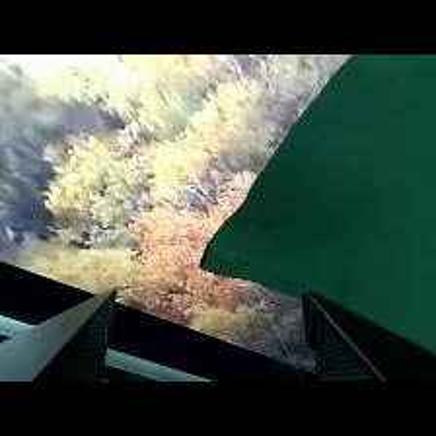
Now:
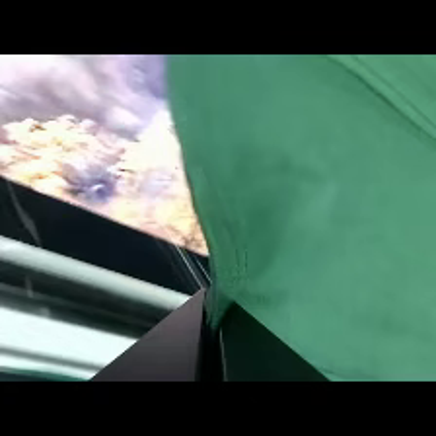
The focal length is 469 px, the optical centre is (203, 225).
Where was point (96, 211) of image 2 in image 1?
[195, 329]
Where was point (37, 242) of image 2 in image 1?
[144, 352]
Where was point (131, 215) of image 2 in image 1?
[224, 332]
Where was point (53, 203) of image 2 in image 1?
[160, 323]
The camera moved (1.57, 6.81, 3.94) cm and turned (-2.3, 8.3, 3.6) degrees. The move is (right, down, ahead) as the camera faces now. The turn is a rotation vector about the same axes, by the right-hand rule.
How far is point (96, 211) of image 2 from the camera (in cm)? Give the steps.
In image 1: (195, 329)
Lens distortion: small
Without the rotation = (195, 329) rotated by (2.3, -8.3, -3.6) degrees = (133, 313)
Shift in y = 313 − 211 = 102 px
Pixels from centre = 313 − 225 = 88 px
Depth = (focal length × move down − pixels from centre × move ahead) / shift = (469 × 6.81 − 88 × 3.94) / 102 = (3193.89 − 346.72) / 102 = 2847.17 / 102 = 27.9 cm
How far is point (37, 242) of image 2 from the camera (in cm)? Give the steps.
In image 1: (144, 352)
Lens distortion: small
Without the rotation = (144, 352) rotated by (2.3, -8.3, -3.6) degrees = (82, 341)
Shift in y = 341 − 242 = 99 px
Pixels from centre = 341 − 225 = 116 px
Depth = (focal length × move down − pixels from centre × move ahead) / shift = (469 × 6.81 − 116 × 3.94) / 99 = (3193.89 − 457.04) / 99 = 2736.85 / 99 = 27.6 cm
